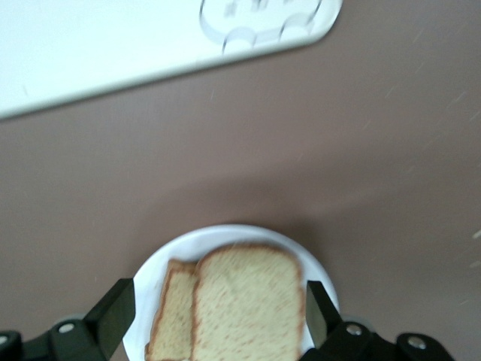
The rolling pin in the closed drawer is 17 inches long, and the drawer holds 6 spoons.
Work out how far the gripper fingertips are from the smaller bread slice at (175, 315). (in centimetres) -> Around 15.4 cm.
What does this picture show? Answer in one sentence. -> Two slices of bread lie on a white plate on a brownish table, with black gripper fingers on either side and a white object with a line drawing at the top.
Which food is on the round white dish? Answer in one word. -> Bread
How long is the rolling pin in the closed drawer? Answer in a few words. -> 17 inches
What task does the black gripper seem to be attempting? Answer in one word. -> Grasping
